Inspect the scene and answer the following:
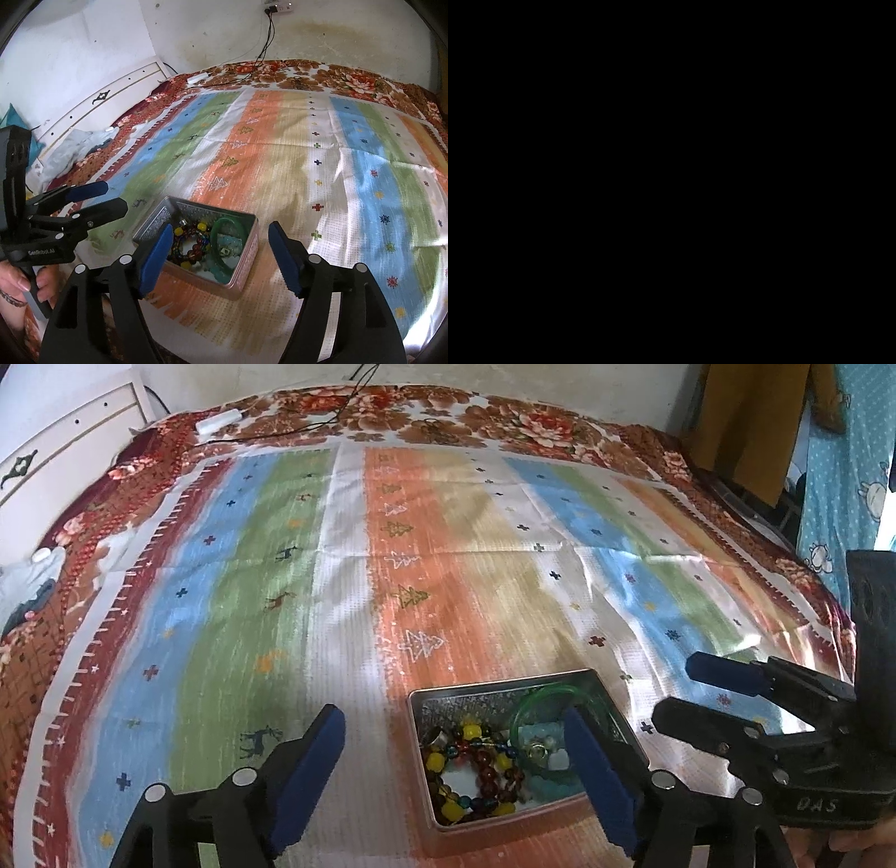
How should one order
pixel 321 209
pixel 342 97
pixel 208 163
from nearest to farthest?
1. pixel 321 209
2. pixel 208 163
3. pixel 342 97

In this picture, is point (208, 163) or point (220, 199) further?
point (208, 163)

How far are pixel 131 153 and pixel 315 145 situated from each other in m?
0.551

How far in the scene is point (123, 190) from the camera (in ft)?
1.238

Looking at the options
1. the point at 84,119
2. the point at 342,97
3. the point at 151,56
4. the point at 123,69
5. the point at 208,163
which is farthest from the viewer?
the point at 151,56

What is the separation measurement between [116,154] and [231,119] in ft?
1.421

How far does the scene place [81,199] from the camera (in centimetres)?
15.7

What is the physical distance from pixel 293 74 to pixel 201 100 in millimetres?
525

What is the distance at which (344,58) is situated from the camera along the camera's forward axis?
612 millimetres

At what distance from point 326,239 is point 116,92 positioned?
1.236m

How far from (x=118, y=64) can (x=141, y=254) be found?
4.257 ft

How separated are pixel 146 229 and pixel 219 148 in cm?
27.4

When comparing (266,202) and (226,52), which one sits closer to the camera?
(266,202)

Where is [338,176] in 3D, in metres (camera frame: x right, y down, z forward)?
(0.224, -0.014, 0.282)

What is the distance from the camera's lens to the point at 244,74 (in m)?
0.852

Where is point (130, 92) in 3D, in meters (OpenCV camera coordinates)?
(-0.623, -0.608, 0.910)

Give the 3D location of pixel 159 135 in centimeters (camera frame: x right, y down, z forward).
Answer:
(-22.3, -16.7, 55.7)

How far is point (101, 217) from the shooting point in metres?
0.109

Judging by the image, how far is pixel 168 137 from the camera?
52.5cm

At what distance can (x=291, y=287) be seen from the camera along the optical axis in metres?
0.068

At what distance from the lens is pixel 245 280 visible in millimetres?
190

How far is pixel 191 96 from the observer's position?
795 mm

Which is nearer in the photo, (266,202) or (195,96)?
(266,202)
